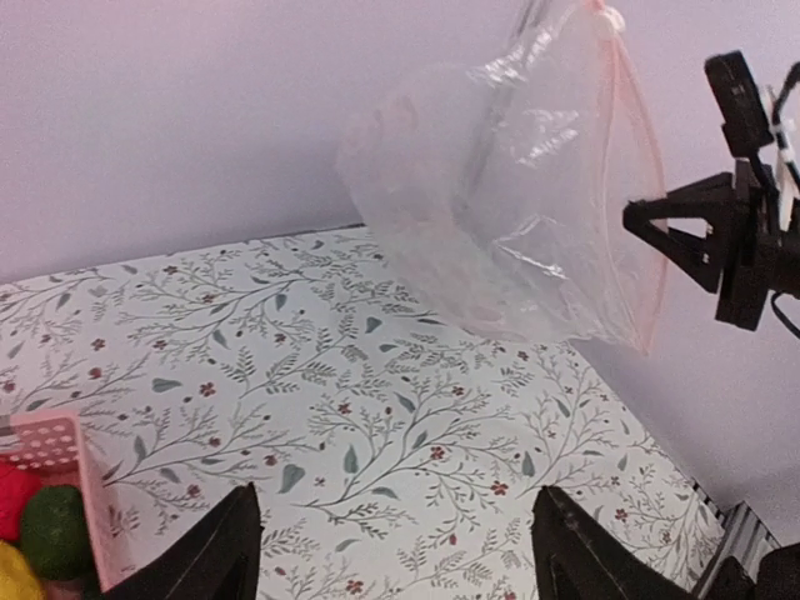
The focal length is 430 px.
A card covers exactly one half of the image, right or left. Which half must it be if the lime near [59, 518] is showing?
right

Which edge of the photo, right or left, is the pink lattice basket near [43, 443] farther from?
right

